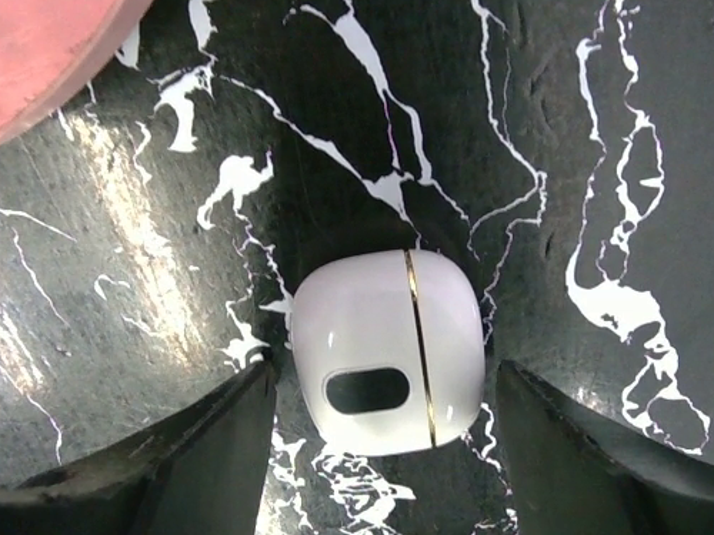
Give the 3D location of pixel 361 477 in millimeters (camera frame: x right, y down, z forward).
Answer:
(2, 65, 171)

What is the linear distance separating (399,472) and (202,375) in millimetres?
67

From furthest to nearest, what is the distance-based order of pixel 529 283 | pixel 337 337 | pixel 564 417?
pixel 529 283, pixel 337 337, pixel 564 417

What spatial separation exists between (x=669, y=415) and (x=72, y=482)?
0.535 feet

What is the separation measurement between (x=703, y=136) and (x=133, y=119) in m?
0.129

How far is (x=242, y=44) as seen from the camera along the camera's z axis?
0.387 ft

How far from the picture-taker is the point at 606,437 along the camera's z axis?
8.6cm

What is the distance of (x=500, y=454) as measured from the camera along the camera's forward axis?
0.554ft

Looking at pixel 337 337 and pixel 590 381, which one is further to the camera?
pixel 590 381

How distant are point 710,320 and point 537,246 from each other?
0.190 feet

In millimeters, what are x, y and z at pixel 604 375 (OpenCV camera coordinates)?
(72, 32, 157)

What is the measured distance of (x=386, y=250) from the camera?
0.138 meters

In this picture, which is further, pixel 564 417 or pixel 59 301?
pixel 59 301

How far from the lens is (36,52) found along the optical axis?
3.57 inches

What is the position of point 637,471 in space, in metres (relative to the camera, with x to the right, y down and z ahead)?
(0.037, 0.027, 0.070)

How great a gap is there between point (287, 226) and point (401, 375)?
44 mm

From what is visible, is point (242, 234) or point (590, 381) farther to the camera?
point (590, 381)

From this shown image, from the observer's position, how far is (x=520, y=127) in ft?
0.415

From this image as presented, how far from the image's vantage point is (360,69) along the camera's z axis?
0.395ft

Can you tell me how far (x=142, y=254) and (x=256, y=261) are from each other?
27mm

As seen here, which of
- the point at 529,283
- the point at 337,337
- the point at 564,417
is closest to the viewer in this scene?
the point at 564,417

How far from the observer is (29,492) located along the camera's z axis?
64 millimetres

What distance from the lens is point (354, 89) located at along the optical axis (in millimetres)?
122
